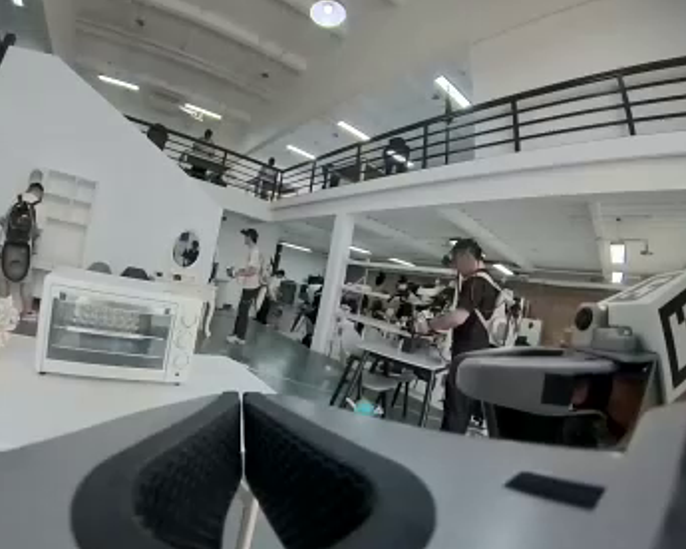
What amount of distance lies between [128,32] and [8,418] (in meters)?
8.085

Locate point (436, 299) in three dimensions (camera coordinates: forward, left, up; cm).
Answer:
(374.6, -111.7, -29.7)

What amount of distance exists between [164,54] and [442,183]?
6.729 m

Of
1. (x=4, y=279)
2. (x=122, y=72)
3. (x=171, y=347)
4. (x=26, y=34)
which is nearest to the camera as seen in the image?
(x=171, y=347)

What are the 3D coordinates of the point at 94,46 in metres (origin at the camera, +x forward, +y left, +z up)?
(4.442, 5.674, 5.811)

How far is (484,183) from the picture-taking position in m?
3.370

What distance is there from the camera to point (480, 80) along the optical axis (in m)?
3.735

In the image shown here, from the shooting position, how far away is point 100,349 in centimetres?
57.2

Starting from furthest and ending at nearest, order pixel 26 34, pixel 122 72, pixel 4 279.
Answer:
pixel 122 72 > pixel 26 34 > pixel 4 279

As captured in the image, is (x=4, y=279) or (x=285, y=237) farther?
(x=285, y=237)

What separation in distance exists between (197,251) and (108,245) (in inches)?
53.51

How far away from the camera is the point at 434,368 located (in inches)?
80.28

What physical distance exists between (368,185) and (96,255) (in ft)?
13.366

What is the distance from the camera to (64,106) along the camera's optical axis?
8.169 ft

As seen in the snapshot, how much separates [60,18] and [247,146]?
598.0 cm

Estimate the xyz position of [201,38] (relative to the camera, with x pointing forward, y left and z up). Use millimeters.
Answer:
(4993, 2744, 5314)

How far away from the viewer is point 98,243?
309.3cm

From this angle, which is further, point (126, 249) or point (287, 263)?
point (287, 263)

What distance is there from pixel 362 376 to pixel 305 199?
3.945 metres

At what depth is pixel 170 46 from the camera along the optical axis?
5.002 metres

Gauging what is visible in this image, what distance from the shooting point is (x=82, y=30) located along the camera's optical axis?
3.814m

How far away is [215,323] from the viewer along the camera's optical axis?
5065mm

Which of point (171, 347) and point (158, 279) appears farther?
point (158, 279)
